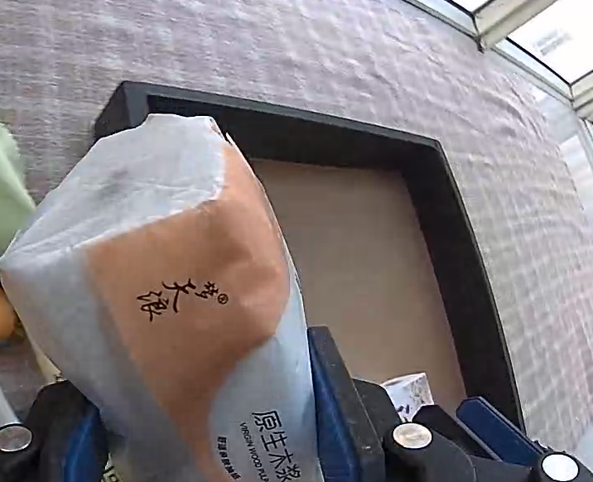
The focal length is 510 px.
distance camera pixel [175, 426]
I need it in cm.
The camera is 9.5 centimetres from pixel [175, 426].
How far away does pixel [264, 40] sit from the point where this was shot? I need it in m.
It's roughly 0.430 metres from the lens.
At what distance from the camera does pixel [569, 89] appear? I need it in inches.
Maybe 52.2 inches.
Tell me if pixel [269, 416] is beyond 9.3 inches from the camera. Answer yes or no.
No.
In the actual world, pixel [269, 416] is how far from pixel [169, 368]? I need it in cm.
I get 2.3 centimetres.
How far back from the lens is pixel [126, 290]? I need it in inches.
Somewhere near 3.3 inches.
